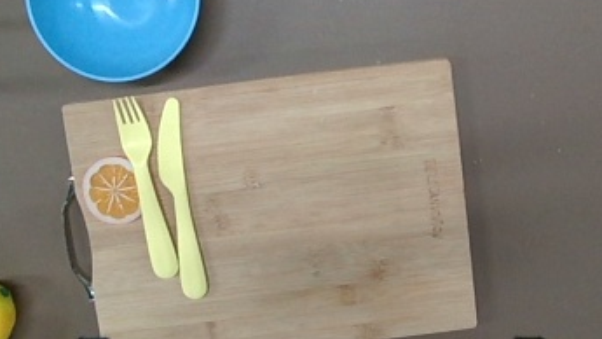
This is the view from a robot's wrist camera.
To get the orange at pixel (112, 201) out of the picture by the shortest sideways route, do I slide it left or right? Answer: left
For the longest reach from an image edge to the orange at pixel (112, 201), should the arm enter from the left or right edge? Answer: right
